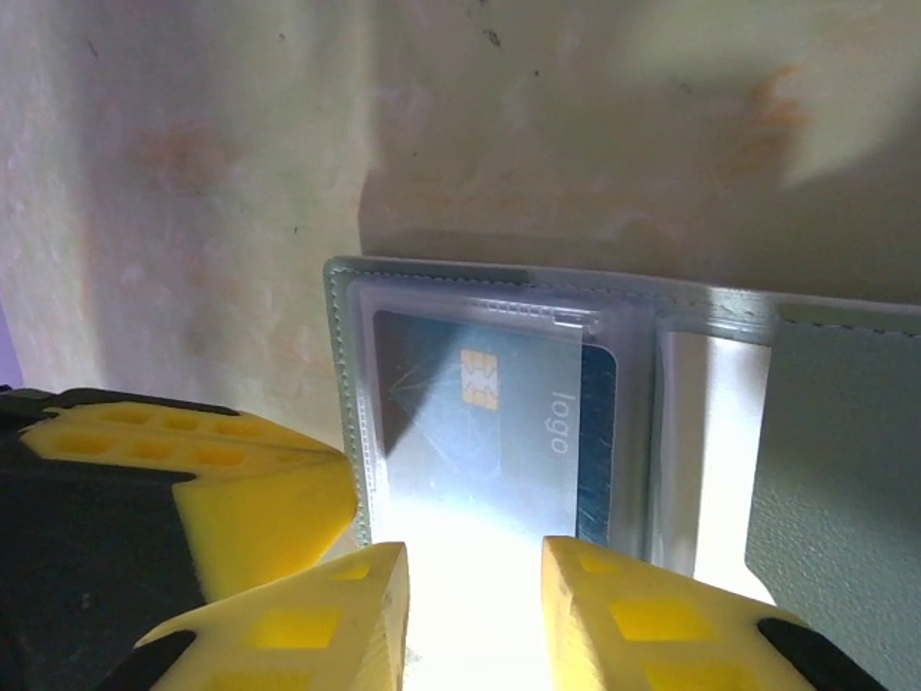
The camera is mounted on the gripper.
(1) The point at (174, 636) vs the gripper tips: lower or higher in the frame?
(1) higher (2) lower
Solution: 2
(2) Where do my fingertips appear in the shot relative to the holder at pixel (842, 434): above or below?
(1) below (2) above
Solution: 1
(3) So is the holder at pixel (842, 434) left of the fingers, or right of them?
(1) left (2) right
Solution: 2
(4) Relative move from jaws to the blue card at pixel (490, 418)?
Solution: 0.3 centimetres to the right; 1.3 centimetres up; 2.6 centimetres forward
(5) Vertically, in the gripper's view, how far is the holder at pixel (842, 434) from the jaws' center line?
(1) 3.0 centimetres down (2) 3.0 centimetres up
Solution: 2
